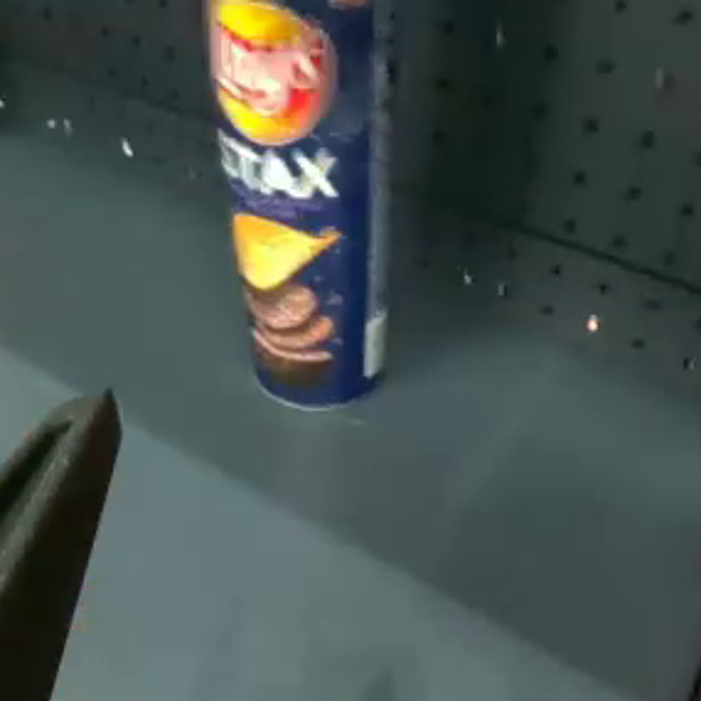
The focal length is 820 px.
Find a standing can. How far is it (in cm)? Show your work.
Location: (306, 200)
Edges: (232, 204), (387, 204)
Size in the image = 387 - 232 = 155 px
Actual size ≈ 6.2 cm
Depth = focal length · actual size / size in the image = 820 · 6.2 / 155 = 32.8 cm
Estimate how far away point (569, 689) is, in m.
0.315
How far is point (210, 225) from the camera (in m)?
0.508
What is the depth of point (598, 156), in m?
0.370
